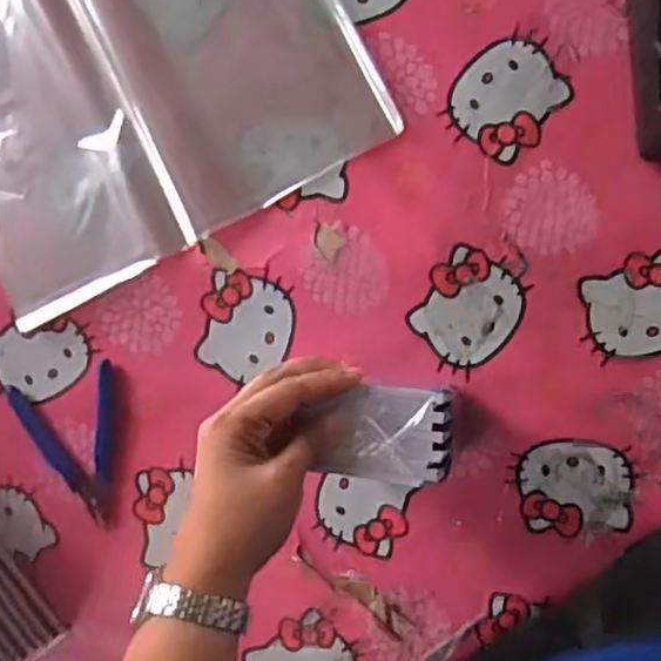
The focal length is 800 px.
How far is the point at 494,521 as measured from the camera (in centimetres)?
57.5

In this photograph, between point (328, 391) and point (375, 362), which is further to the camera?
point (375, 362)

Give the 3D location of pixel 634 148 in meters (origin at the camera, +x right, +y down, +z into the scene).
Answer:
(0.214, -0.128, 0.544)

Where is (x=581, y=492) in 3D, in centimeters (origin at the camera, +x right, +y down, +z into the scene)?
(18.4, 11.8, 56.1)

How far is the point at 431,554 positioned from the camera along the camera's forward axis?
588 millimetres

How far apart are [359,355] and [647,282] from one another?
215 millimetres

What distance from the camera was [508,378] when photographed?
573 mm

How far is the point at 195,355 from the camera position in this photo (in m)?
0.623

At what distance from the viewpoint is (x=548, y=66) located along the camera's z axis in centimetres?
55.7

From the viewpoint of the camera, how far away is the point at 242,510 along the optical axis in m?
0.427

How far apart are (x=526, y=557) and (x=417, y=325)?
0.189m

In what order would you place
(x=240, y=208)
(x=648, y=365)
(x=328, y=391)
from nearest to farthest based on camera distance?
(x=328, y=391)
(x=648, y=365)
(x=240, y=208)

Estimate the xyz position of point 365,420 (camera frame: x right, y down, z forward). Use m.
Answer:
(0.022, 0.053, 0.464)

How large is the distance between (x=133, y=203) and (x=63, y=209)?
0.180 feet

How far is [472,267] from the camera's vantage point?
0.572 metres

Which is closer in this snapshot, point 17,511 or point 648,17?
point 648,17

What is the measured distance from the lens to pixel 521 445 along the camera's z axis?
0.571 meters

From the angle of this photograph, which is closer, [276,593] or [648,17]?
[648,17]

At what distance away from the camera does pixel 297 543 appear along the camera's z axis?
1.991ft

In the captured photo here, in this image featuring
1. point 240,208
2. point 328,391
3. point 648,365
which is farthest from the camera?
point 240,208

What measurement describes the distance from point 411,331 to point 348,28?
0.729 ft

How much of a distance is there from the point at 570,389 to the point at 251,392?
9.62 inches

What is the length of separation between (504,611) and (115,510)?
1.010 ft
